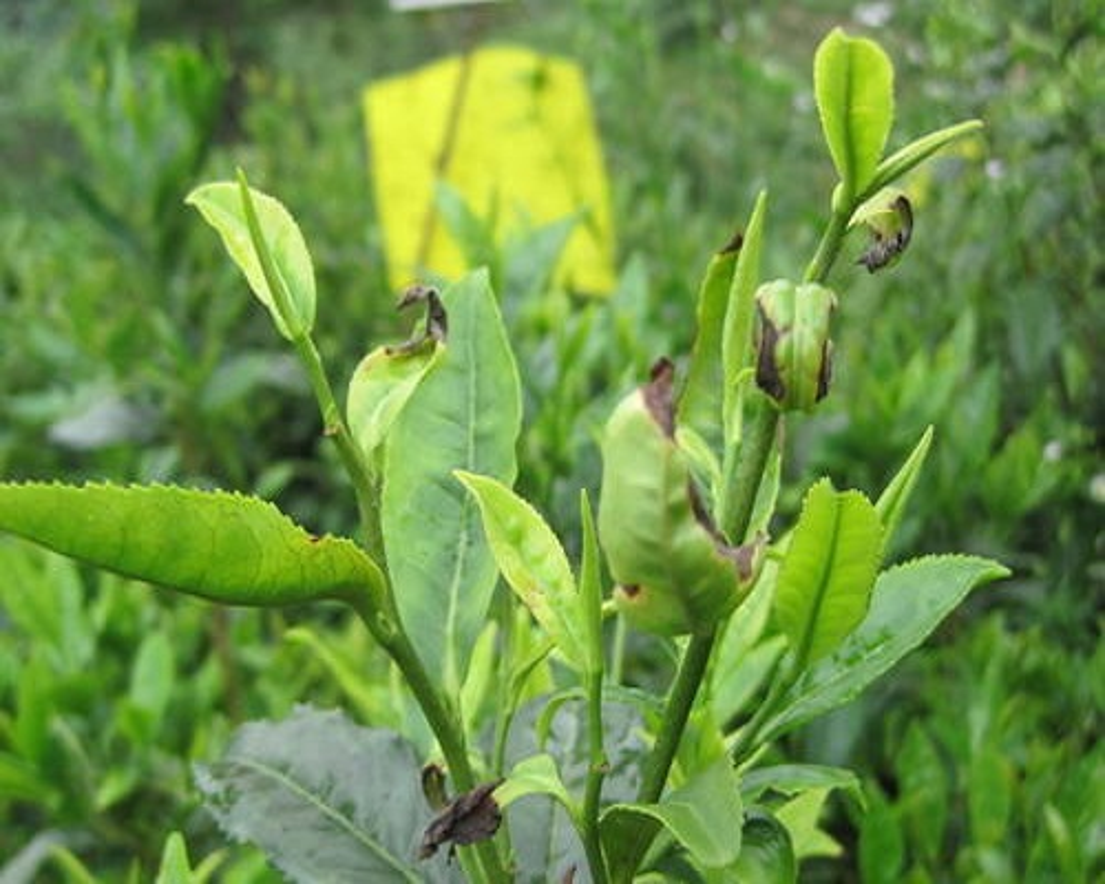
**Question:** how wide the yellow sticky trap is?
**Answer:** 0.19 m

**Question:** Could you estimate how far the yellow sticky trap is from the camera?
**Answer:** It's 2.01 m away.

